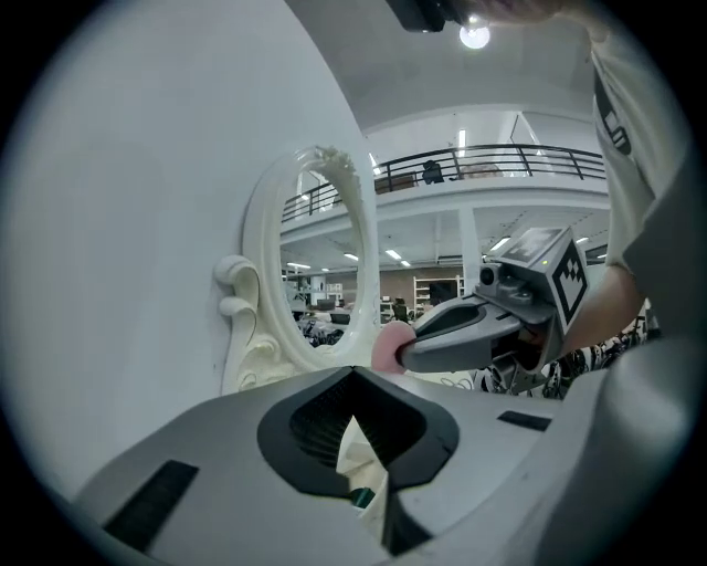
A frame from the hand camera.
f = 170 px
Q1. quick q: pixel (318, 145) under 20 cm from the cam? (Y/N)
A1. N

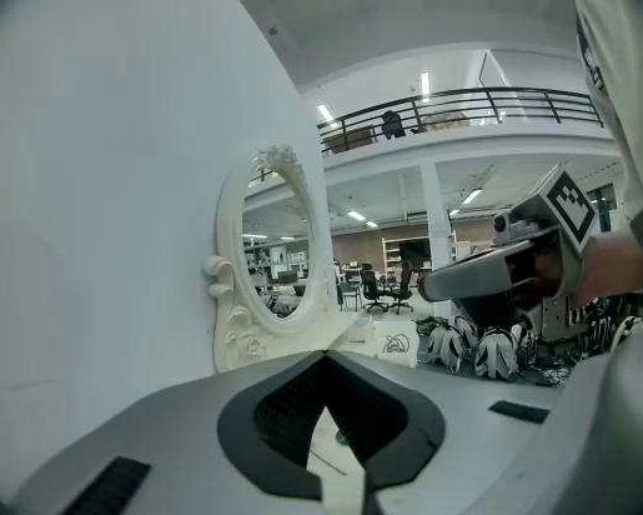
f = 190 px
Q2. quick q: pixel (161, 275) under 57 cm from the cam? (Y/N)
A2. Y

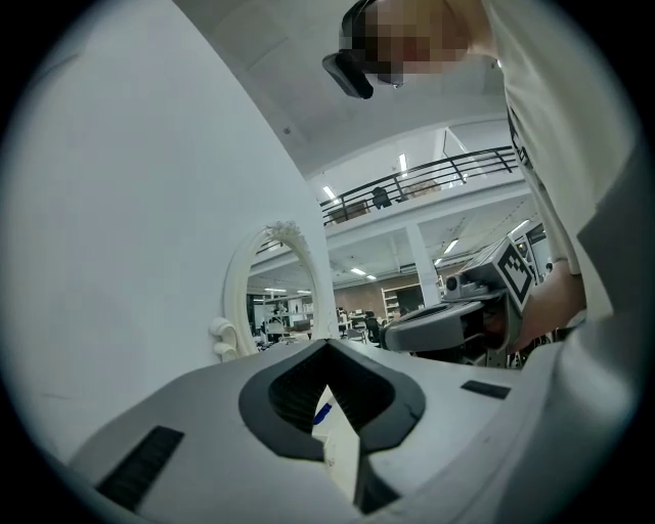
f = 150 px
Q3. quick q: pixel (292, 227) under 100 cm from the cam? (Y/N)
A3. Y

